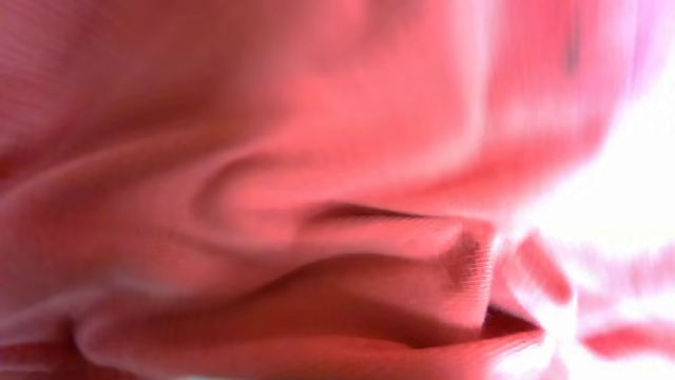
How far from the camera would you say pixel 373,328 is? about 10.3 centimeters
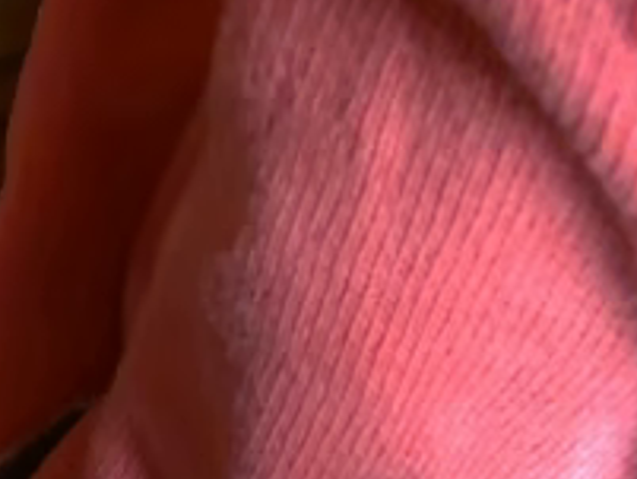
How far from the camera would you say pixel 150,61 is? about 8.8 centimeters
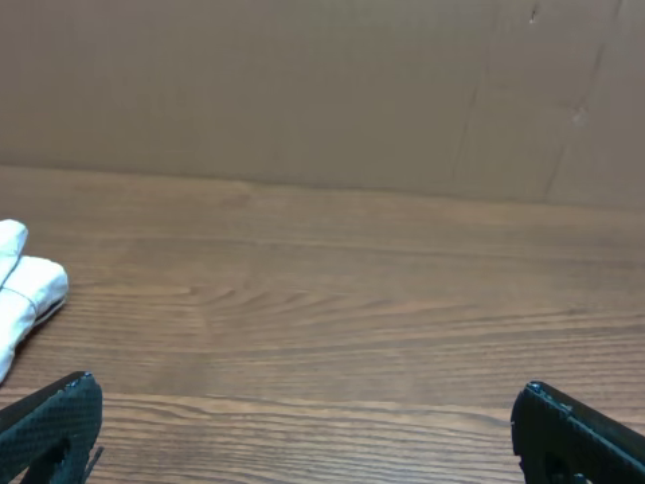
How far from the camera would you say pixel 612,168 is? about 62.4 centimeters
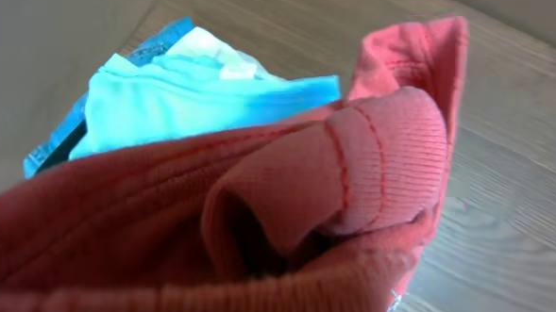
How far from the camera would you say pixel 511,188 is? about 37.9 centimeters
